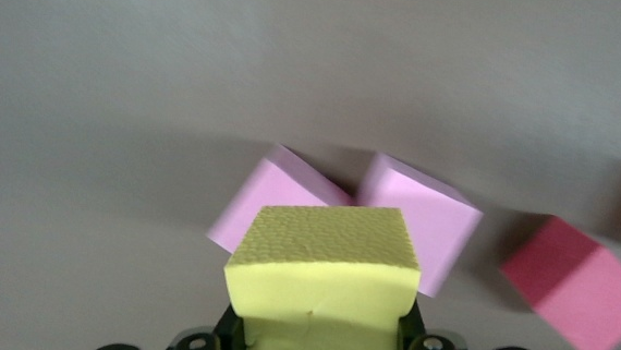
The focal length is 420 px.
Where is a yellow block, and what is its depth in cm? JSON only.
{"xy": [323, 278], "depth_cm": 12.8}
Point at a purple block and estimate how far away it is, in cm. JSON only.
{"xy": [441, 218], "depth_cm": 25.4}
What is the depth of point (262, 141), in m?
0.300
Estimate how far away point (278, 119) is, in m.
0.298
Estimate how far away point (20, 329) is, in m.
0.323
